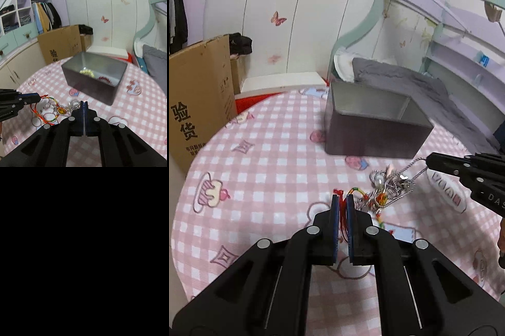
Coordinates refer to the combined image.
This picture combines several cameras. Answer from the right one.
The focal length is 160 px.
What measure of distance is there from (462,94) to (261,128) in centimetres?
181.0

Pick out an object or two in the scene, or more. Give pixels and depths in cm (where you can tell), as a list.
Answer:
- silver chain (412,168)
- pink checked worktop (269,165): 18.2 cm

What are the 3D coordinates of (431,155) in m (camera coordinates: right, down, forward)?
(0.103, -0.012, 0.154)

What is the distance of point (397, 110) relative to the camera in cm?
26.4

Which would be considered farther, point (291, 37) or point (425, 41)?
point (425, 41)

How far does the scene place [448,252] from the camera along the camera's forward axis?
14.1 centimetres

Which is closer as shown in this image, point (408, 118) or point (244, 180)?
point (244, 180)

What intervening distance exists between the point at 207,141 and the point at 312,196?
31.40 inches

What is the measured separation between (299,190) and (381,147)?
0.119m

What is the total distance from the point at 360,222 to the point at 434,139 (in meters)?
0.298

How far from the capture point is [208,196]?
13.7cm

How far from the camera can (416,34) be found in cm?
108.4

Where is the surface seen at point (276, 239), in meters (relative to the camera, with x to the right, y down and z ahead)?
(-0.057, 0.068, 0.132)

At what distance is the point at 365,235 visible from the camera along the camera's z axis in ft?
0.253

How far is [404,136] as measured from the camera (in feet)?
0.633

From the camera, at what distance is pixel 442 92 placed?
1226mm

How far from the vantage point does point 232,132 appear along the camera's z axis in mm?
203

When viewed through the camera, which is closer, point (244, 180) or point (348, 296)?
point (348, 296)
